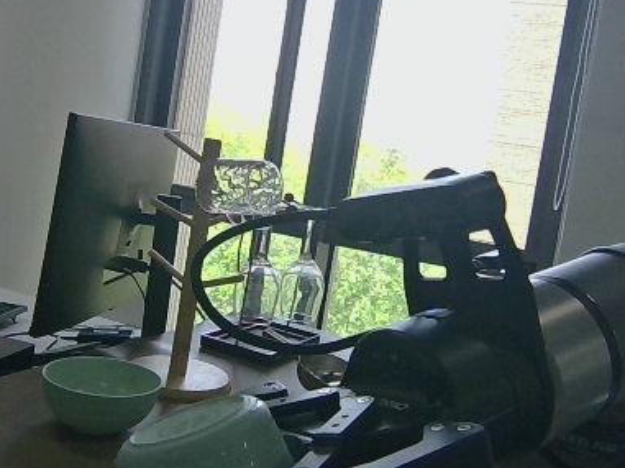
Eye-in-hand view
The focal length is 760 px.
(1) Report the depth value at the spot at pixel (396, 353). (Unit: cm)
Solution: 34.1 centimeters
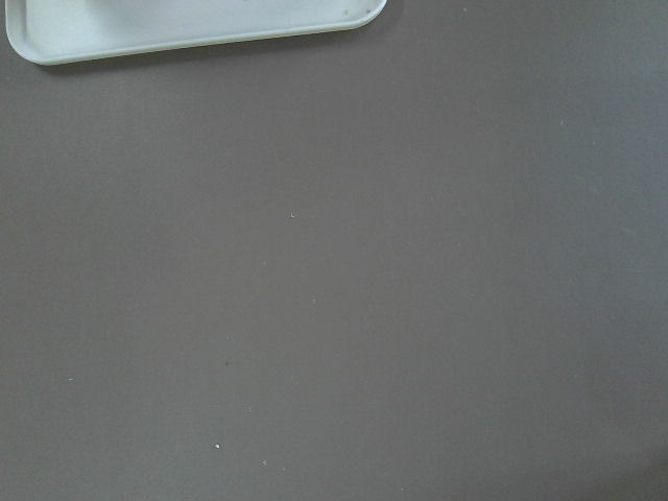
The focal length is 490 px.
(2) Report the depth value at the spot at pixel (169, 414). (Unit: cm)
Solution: 36.4 centimeters
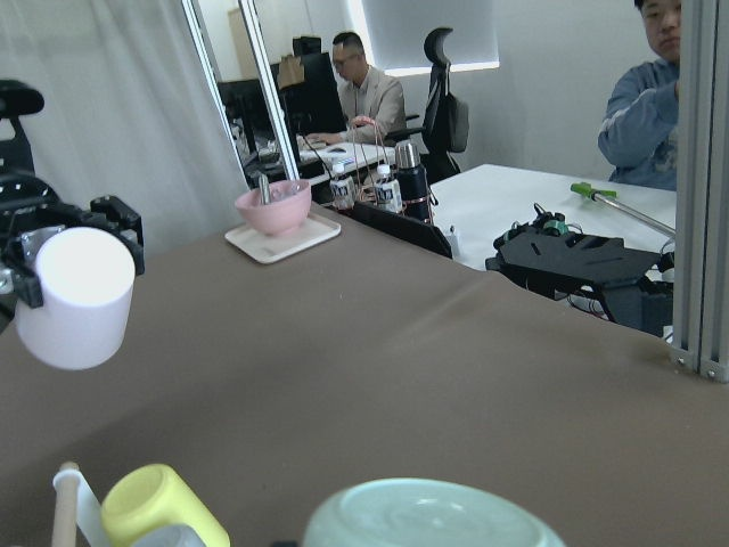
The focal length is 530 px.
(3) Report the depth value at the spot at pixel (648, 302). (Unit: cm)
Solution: 75.8 centimeters
